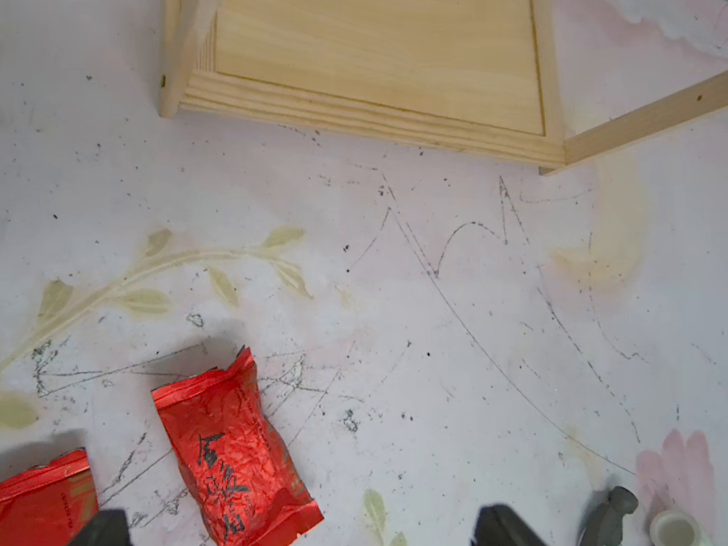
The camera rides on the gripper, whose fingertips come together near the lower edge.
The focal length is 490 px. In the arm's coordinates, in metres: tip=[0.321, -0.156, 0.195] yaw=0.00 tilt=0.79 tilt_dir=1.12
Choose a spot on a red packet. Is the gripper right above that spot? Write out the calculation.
Red packet: at (261, 510)
Going straight down, the gripper lands at: (173, 442)
Offset right in the picture ≈ 0.044 m
Offset up in the picture ≈ -0.032 m
Picture right, in the arm's axes = (cos(yaw), sin(yaw)) = (cos(0.00), sin(0.00)) = (1.000, 0.000)
Picture up, in the arm's axes = (-sin(yaw), cos(yaw)) = (0.000, 1.000)
Move = offset right × picture right + offset up × picture up = 0.044 × (1.000, 0.000) + (-0.032) × (0.000, 1.000) = (0.044, -0.032) m
Goal = tip + move = (0.321, -0.156) + (0.044, -0.032) = (0.365, -0.188) m
Distance to move = √(0.044² + (-0.032)²) = 0.054 m
Lined up (within 0.02 m)? 0.054 ≥ 0.02, so no
